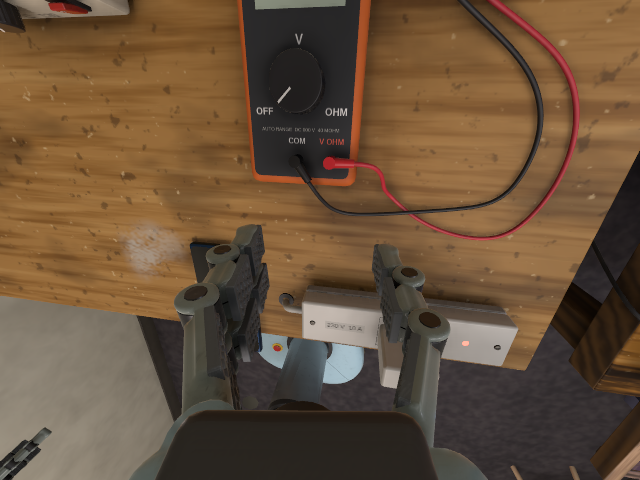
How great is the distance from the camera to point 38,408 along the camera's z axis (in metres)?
1.001

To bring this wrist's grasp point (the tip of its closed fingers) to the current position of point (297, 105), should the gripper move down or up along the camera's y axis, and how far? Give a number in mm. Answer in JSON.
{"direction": "up", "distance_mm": 104}

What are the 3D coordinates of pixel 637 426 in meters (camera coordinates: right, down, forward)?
(0.492, 0.289, 0.385)

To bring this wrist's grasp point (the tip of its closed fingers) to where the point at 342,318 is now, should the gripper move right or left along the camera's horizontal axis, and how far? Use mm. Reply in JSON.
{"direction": "right", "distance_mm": 23}

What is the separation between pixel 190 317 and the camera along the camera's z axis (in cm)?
8.4

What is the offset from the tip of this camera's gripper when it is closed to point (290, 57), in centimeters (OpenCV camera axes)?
(-1.8, -12.8, 1.0)

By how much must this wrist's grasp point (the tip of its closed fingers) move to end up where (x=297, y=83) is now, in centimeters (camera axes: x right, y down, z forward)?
(-1.4, -11.5, 1.6)

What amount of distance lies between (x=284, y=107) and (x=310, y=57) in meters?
0.033

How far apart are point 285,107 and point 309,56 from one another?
33mm

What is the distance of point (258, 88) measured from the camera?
0.586 feet

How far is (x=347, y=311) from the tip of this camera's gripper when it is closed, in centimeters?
11.7

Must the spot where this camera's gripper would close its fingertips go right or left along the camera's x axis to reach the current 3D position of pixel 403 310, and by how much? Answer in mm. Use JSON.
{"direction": "right", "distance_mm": 34}

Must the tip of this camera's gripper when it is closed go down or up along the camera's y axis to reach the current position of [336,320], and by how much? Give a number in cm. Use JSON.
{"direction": "down", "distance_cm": 6.7}

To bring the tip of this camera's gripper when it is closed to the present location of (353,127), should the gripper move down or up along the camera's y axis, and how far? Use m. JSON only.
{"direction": "up", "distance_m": 0.095}

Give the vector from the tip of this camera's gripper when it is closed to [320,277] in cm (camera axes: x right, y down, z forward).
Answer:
(0.1, 2.7, 12.5)

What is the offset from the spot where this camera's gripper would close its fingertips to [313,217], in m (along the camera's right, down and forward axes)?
(-0.006, -0.036, 0.099)

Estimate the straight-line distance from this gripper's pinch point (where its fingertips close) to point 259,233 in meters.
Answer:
0.038

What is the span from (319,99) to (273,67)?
0.035 meters

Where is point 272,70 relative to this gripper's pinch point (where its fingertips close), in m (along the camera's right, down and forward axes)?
(-0.030, -0.123, 0.015)

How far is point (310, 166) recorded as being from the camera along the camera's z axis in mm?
195
